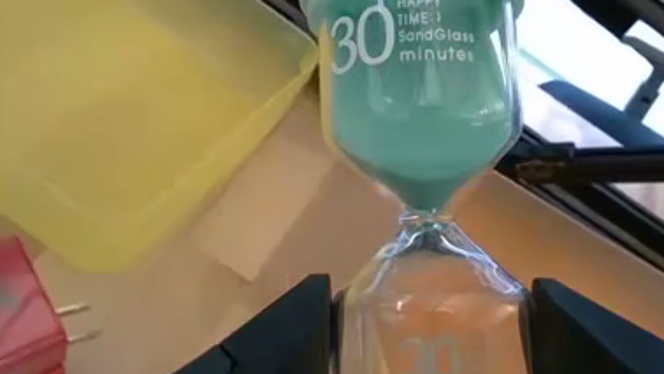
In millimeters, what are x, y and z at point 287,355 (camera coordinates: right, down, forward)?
(-6, 21, 72)

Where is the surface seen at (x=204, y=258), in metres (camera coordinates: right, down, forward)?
(-0.070, 0.040, 0.322)

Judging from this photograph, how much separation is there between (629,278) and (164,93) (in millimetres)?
344

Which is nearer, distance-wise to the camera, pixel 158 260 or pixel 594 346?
pixel 594 346

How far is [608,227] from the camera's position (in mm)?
460

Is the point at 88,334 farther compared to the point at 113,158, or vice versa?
the point at 113,158

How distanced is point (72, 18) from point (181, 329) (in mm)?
225

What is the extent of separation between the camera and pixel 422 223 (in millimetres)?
98

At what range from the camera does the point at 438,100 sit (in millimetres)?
92

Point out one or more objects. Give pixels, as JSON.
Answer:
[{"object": "clear glass waist", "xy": [420, 223]}]

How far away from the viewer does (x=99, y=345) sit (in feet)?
0.901

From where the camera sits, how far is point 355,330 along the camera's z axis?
0.303 feet

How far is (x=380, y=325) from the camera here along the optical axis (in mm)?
90

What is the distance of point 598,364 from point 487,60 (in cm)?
5.1

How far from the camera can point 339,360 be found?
0.310 ft

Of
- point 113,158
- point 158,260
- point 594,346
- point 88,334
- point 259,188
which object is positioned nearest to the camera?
point 594,346

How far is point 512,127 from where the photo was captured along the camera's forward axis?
99mm

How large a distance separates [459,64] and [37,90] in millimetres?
318
